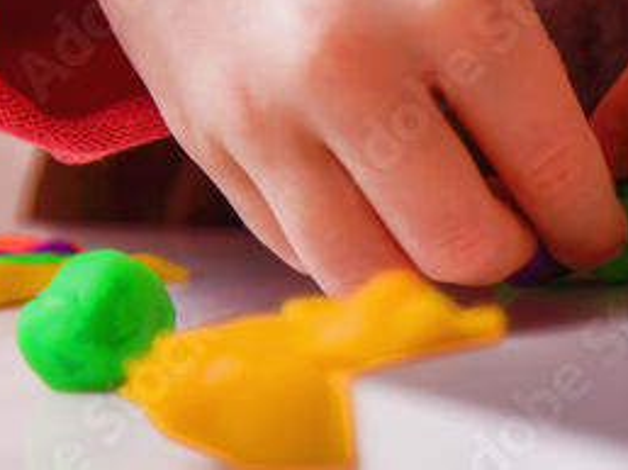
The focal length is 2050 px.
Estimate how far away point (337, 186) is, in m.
0.326
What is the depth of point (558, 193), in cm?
33.0
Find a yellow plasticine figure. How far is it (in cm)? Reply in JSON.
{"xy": [293, 371], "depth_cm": 26.8}
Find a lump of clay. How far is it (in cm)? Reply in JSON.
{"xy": [93, 320], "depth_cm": 31.0}
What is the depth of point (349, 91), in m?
0.311
